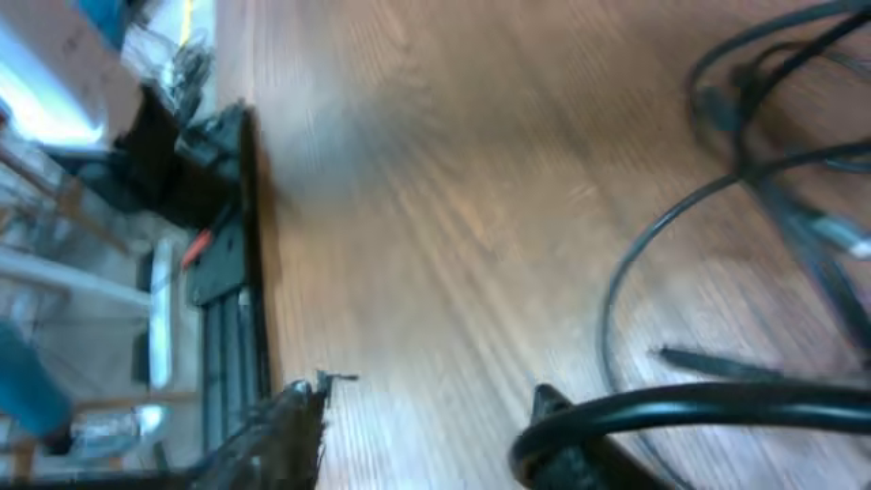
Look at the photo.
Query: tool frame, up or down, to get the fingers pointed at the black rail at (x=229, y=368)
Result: It's down in the gripper's frame.
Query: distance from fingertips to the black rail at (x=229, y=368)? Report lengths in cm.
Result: Looks like 31.5 centimetres.
